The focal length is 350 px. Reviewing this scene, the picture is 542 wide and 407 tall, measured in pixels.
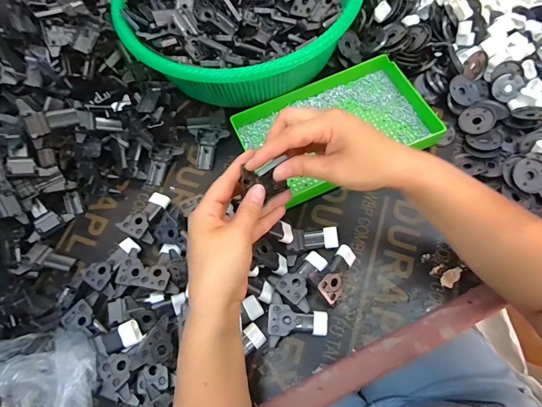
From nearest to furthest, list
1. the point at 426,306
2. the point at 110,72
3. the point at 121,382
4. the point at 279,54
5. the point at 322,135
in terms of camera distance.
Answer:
1. the point at 322,135
2. the point at 121,382
3. the point at 426,306
4. the point at 279,54
5. the point at 110,72

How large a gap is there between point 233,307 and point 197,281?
1.52 inches

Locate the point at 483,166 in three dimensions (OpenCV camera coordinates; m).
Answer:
(0.272, -0.047, 0.442)

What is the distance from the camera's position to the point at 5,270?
0.427m

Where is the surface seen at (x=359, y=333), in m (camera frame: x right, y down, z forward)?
(0.100, 0.147, 0.392)

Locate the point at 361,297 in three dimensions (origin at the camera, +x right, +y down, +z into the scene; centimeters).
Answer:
(10.7, 11.0, 40.6)

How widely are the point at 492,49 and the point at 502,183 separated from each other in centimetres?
21.2

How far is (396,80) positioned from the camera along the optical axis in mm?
491

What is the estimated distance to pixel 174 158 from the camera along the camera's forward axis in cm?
49.9

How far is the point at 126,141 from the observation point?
0.486 meters

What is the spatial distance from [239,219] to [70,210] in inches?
12.21

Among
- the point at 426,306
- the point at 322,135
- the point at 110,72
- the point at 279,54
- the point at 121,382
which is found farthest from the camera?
the point at 110,72

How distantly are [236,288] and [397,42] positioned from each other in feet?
1.395

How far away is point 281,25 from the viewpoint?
0.479 metres

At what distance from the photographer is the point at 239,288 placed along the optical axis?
0.293m

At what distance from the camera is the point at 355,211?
17.62 inches

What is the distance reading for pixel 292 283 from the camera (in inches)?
15.77

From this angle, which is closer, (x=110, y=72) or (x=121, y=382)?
(x=121, y=382)

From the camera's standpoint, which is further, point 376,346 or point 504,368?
point 504,368

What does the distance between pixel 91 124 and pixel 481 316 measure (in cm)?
53.0

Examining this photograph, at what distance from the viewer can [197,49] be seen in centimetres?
43.3

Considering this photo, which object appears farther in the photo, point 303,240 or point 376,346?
point 303,240

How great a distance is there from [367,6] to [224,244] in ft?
1.479
